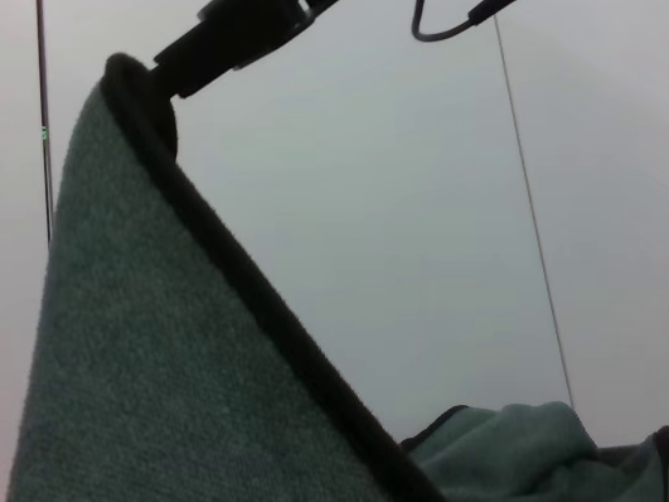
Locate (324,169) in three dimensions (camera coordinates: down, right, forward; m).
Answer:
(-0.062, -0.008, 0.582)

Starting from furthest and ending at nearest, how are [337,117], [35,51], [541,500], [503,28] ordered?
[503,28]
[337,117]
[35,51]
[541,500]

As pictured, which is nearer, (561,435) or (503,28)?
(561,435)

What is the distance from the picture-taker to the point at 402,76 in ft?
2.07

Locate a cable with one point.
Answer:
[450, 33]

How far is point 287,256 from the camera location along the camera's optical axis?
0.55 metres

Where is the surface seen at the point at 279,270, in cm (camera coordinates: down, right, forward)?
(1.4, -4.0, 54.9)

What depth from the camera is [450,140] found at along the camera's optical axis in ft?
2.08

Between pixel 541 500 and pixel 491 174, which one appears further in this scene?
pixel 491 174

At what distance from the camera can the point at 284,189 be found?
56.6 cm

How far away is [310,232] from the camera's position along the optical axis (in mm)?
565

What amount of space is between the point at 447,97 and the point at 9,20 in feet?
1.11

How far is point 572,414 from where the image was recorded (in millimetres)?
443

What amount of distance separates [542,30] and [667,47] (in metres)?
0.15

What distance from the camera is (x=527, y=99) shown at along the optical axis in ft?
2.22

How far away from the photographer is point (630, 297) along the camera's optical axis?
0.67 metres

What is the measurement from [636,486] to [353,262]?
265 mm

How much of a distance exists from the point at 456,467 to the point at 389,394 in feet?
0.47
